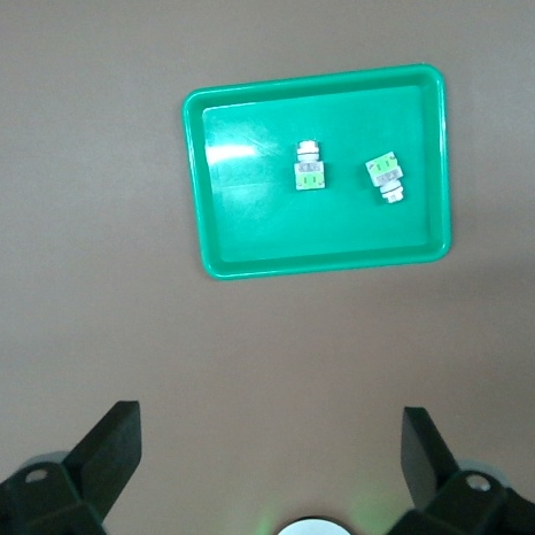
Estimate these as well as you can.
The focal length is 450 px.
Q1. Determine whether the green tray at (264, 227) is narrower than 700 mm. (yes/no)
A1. Yes.

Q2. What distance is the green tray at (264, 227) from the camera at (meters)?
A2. 0.623

